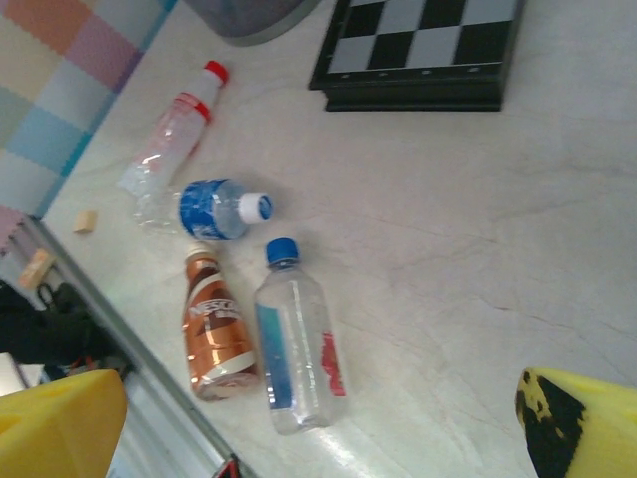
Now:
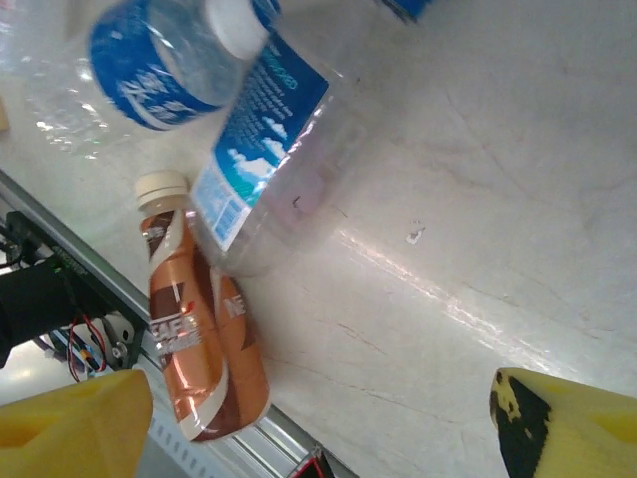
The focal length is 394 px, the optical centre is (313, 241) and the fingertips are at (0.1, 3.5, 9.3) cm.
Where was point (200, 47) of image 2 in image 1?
[232, 210]
